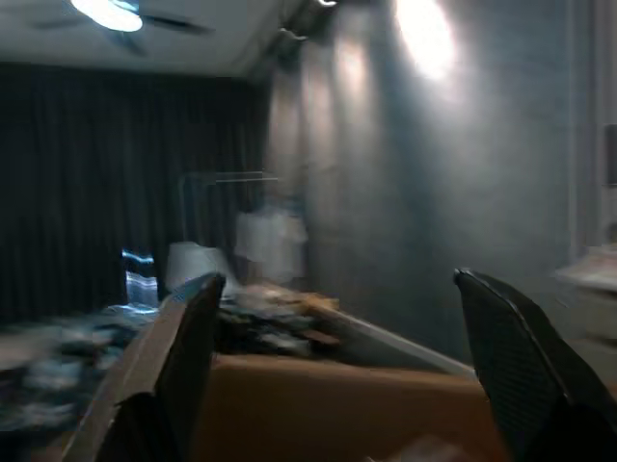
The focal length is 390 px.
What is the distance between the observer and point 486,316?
9.1cm

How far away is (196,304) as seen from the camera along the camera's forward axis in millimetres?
85

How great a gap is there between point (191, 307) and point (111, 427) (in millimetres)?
28

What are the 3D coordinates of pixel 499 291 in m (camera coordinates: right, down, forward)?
(0.044, 0.015, 0.090)

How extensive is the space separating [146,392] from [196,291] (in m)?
0.028

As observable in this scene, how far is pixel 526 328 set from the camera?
0.256ft

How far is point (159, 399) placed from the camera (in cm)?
6.5

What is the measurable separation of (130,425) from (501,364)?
0.235 ft

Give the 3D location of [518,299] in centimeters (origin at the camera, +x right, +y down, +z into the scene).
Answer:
(4.6, 1.6, 8.6)

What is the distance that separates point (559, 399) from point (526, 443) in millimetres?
14

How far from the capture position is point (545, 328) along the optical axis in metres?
0.078

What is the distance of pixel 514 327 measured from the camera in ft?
0.264

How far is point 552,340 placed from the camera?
0.076 m

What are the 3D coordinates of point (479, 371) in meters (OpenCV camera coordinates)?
(0.040, 0.034, 0.091)

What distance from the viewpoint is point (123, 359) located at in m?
0.071

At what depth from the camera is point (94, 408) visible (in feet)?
0.206
